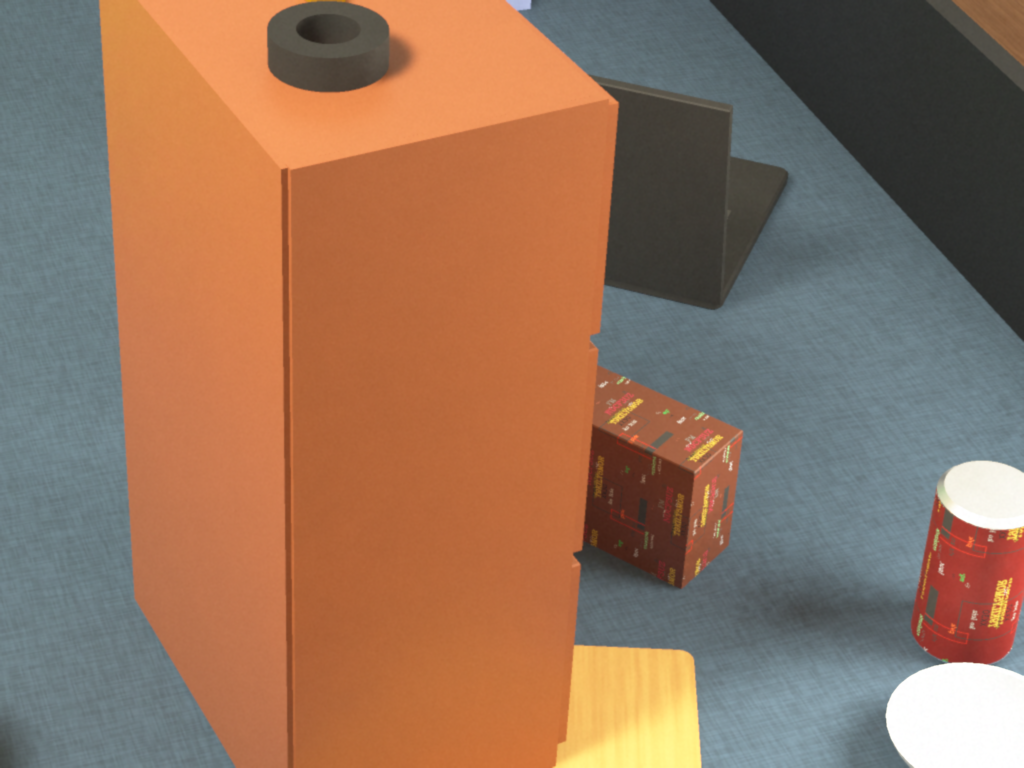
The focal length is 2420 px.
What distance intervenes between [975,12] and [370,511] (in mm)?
2810

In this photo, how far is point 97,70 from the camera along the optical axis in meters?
2.122

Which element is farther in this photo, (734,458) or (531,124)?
(734,458)

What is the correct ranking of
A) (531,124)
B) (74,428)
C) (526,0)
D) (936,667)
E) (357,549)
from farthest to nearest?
(526,0), (74,428), (936,667), (357,549), (531,124)

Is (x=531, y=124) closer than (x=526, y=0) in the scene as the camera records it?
Yes

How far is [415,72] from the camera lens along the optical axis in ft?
3.926

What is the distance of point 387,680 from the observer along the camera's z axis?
52.61 inches

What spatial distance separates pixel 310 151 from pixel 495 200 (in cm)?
10.3

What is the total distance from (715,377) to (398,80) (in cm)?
65.0

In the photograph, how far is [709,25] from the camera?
224.6cm

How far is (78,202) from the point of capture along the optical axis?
76.55 inches

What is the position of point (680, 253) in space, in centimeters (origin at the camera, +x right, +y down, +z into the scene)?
(12.7, -9.9, 182.7)

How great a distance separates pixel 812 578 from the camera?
5.270ft

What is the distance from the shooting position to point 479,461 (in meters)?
1.277

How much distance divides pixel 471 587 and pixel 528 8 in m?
1.038

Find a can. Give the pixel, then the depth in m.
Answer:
(972,565), 1.489 m

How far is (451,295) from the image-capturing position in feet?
3.950

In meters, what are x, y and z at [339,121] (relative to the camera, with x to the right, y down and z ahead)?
(-0.082, -0.125, 1.154)
